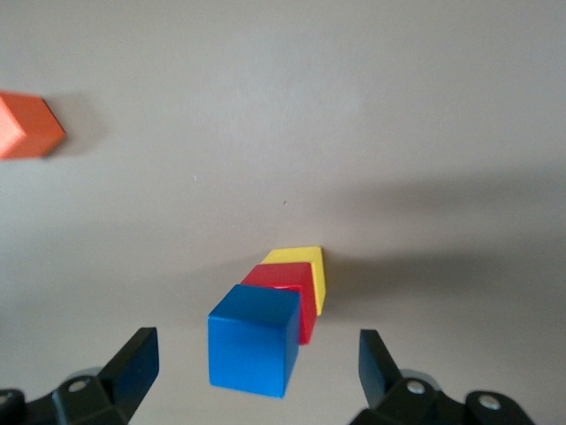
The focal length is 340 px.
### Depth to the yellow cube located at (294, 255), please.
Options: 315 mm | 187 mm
315 mm

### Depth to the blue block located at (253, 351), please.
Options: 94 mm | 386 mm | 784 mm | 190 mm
190 mm

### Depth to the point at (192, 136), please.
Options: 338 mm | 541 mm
338 mm

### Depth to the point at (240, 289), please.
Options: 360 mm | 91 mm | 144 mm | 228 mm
228 mm

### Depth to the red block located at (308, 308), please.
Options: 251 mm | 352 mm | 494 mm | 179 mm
251 mm

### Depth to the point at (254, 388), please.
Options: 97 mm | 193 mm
193 mm

